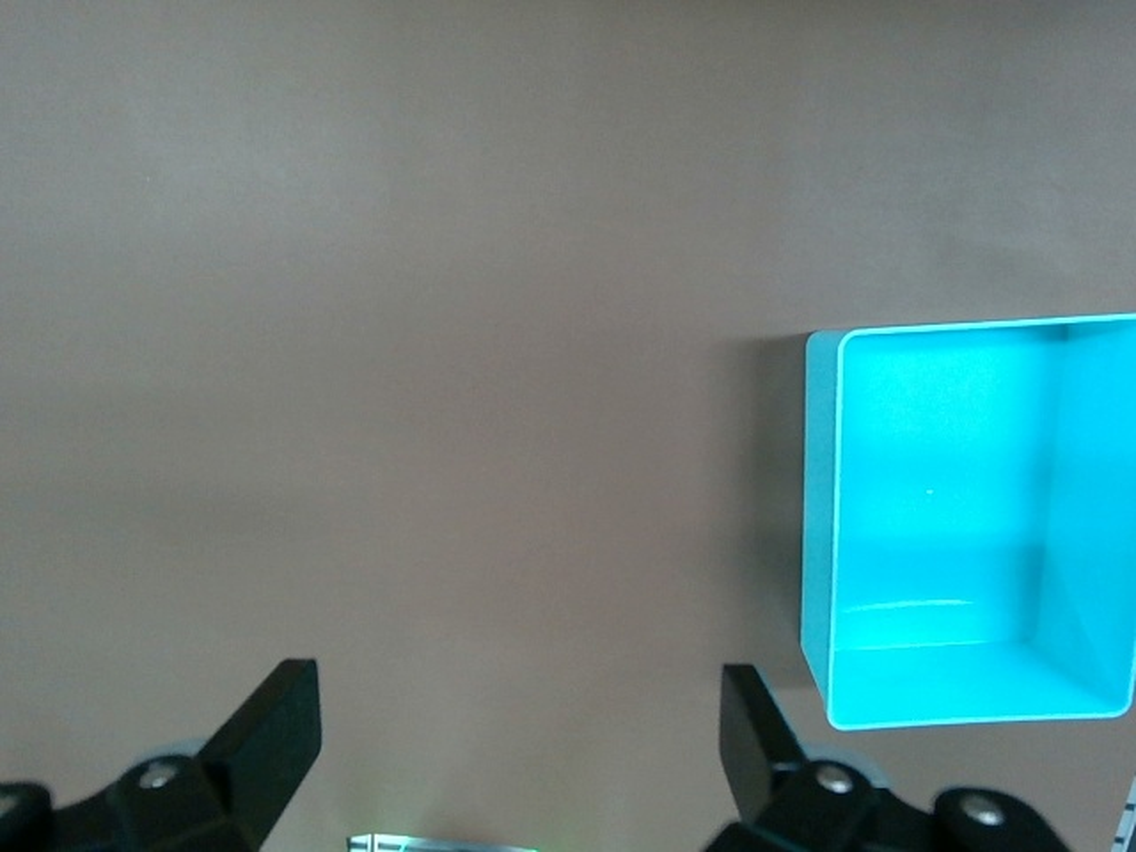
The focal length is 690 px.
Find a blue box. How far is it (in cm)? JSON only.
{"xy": [968, 593], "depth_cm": 63.1}
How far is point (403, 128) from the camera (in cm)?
54.3
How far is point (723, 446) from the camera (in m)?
0.601
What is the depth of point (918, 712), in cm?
55.6
